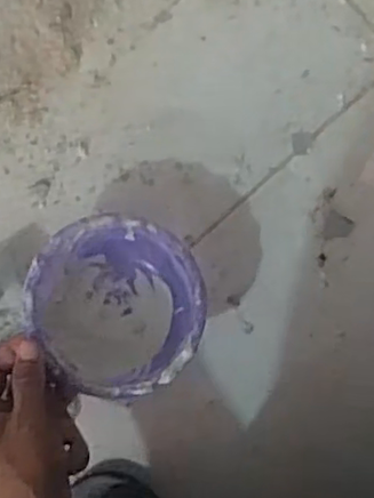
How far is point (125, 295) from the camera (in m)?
0.538
